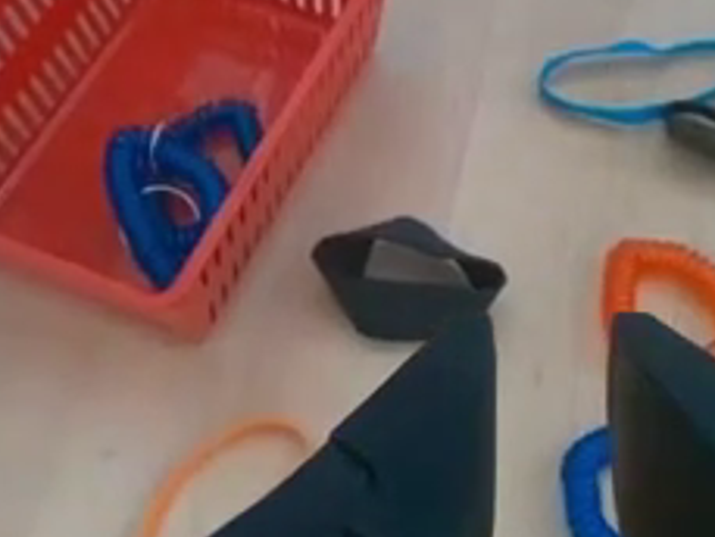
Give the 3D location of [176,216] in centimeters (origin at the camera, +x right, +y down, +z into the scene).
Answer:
(-5.6, -1.7, 32.6)

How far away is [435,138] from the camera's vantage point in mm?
339

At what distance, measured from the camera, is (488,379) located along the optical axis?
0.290 feet

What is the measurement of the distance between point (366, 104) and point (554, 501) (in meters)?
0.15

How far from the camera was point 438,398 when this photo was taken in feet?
0.27

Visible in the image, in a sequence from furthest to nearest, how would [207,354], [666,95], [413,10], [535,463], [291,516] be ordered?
[413,10], [666,95], [207,354], [535,463], [291,516]

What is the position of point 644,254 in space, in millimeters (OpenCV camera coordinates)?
(89, -4, 305)

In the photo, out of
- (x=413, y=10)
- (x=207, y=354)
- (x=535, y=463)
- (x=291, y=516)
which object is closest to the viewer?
(x=291, y=516)

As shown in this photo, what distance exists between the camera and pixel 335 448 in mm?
75

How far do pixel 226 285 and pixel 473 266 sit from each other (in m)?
0.07

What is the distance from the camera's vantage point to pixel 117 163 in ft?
1.05

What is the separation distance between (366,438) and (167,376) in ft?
0.79

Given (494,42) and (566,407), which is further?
(494,42)

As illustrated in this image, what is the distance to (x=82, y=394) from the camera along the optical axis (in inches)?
12.15

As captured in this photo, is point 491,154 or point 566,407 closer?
point 566,407

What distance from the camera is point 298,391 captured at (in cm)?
30.2

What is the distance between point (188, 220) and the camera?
326 mm

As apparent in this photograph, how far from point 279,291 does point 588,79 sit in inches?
5.12

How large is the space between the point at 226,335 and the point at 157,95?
96 mm

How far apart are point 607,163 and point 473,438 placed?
0.873 feet

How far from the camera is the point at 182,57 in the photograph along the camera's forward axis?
363 millimetres

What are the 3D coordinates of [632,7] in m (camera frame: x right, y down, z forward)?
(0.101, -0.096, 0.358)

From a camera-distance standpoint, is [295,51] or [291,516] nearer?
[291,516]
